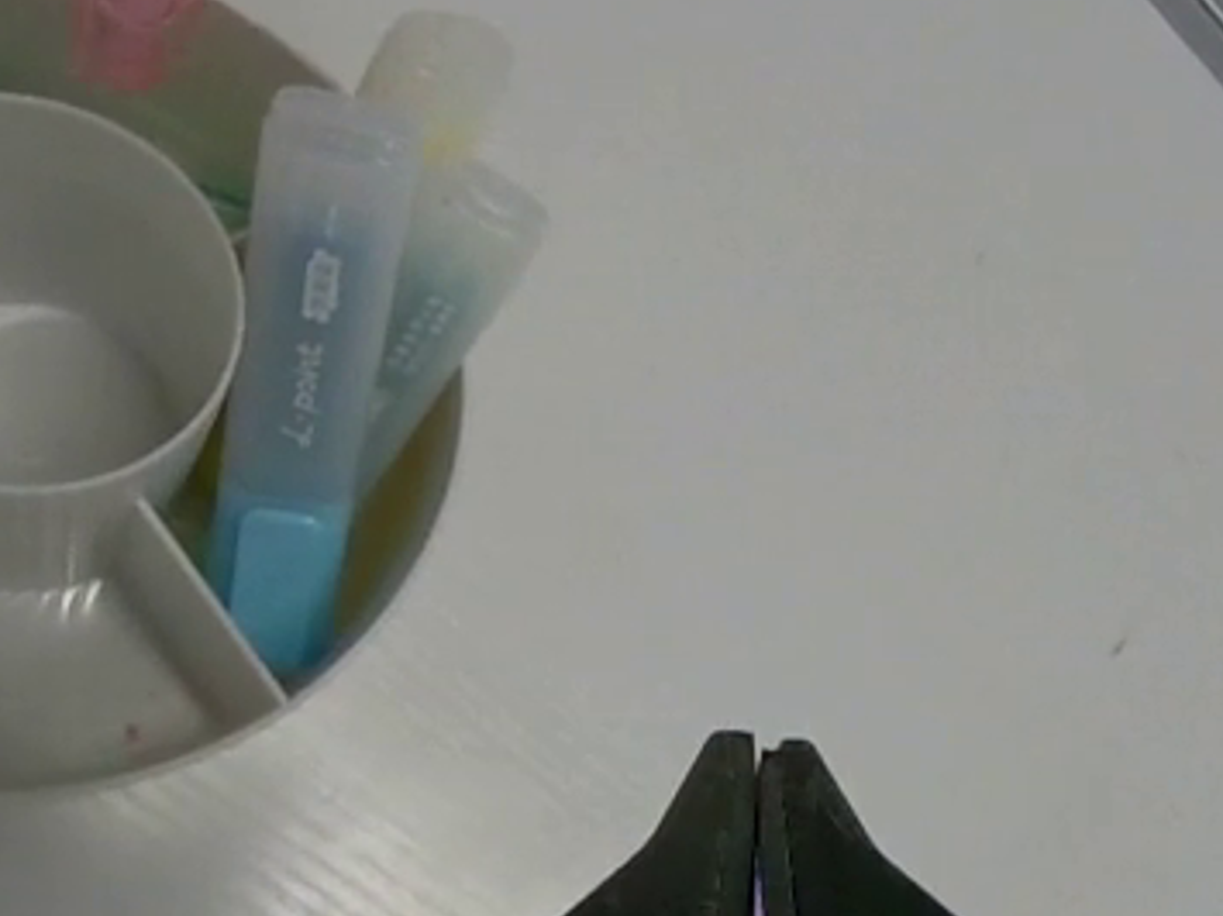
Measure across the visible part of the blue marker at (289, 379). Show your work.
Real size ≈ 2.2 cm
Opposite edges: (240, 370), (369, 394)
Apparent size = √((369 − 240)² + (394 − 370)²) = 131 px
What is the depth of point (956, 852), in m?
0.399
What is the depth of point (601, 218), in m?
0.377
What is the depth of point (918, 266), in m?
0.428
